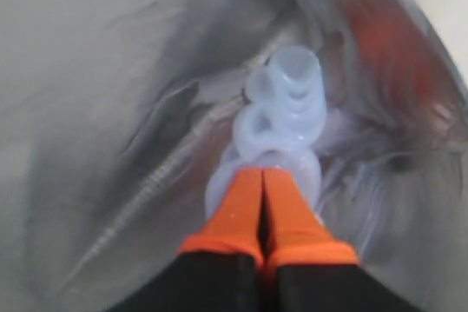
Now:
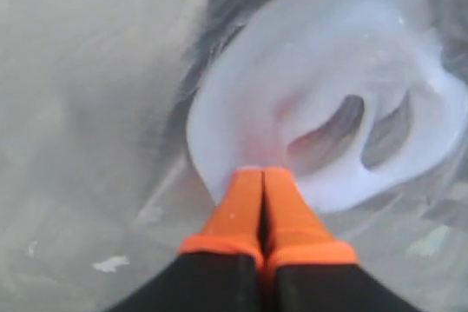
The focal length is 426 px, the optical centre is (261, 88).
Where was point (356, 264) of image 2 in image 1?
on the gripper
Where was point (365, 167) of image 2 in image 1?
hidden
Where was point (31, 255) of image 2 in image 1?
out of view
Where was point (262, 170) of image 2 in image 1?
moved
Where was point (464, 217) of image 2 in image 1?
hidden
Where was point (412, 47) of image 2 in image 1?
[326, 120]
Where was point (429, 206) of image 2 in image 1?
hidden
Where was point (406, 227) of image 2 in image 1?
hidden
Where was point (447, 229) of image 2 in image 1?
hidden
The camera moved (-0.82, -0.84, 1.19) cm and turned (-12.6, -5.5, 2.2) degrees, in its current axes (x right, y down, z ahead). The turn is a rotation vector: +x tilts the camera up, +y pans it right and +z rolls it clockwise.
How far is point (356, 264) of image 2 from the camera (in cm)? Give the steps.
Same point in image 1: it moves with the camera, so can't triangulate
Estimated depth ≈ 7.5 cm
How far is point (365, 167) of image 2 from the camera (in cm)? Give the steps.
Same point in image 1: hidden, so can't triangulate
Estimated depth ≈ 12.2 cm
